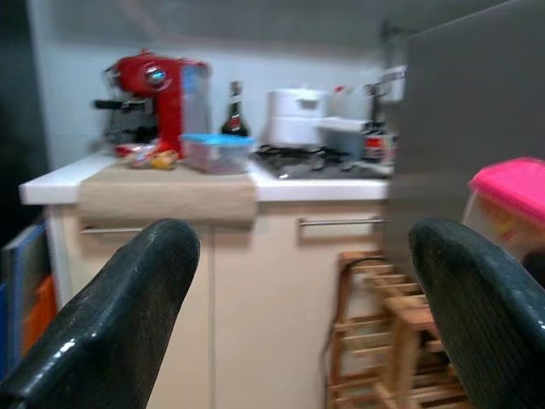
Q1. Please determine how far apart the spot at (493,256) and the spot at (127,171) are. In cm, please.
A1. about 80.8cm

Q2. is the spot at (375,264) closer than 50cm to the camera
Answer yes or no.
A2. no

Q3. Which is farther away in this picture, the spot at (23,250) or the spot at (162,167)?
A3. the spot at (162,167)

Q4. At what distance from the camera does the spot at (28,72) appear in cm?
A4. about 94.1cm

